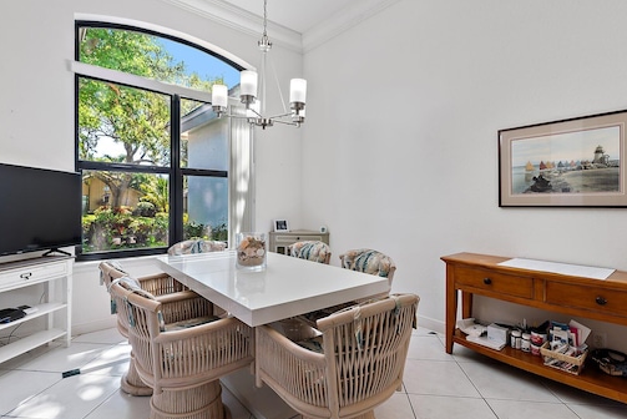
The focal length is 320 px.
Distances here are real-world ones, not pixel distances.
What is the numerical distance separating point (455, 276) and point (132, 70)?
3700mm

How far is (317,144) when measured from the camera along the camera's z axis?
428 centimetres

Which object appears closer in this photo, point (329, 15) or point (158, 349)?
point (158, 349)

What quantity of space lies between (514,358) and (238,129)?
11.4 ft

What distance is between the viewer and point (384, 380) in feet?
4.38

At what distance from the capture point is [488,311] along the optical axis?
2753 mm

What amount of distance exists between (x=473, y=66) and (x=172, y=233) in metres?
3.42

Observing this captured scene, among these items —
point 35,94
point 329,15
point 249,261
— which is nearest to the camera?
point 249,261

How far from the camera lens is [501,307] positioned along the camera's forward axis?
266 centimetres

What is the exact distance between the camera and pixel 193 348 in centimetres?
149

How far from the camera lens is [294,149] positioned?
4478 millimetres

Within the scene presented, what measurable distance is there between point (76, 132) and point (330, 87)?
278 cm

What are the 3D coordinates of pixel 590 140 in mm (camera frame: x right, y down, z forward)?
(1882, -473, 2215)

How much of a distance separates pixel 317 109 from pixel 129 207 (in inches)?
99.7

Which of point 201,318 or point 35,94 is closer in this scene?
point 201,318

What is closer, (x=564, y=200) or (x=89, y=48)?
(x=564, y=200)

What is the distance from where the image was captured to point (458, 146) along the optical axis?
2885 mm

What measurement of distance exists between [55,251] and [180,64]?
234 centimetres

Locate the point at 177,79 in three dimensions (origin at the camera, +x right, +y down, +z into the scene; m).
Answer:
(-1.56, -1.49, 3.66)

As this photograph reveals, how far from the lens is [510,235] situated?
2.59m

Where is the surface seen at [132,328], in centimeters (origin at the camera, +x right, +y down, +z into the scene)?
(-85, 56, 151)

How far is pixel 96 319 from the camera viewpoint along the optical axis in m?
3.03

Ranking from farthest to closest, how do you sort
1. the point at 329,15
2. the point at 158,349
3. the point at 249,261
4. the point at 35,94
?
the point at 329,15 → the point at 35,94 → the point at 249,261 → the point at 158,349
